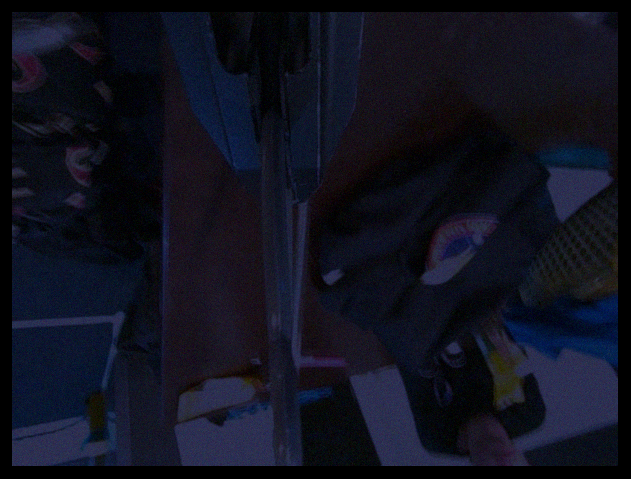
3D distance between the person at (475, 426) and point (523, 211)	97.1 cm.
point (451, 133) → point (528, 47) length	6.4 cm.
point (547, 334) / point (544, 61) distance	29.6 cm.
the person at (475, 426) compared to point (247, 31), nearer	Point (247, 31).
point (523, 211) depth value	27.2 cm.
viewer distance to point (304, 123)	7.3 cm.
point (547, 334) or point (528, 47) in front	Point (528, 47).
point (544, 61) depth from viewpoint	24.4 cm.
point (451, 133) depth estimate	26.3 cm.
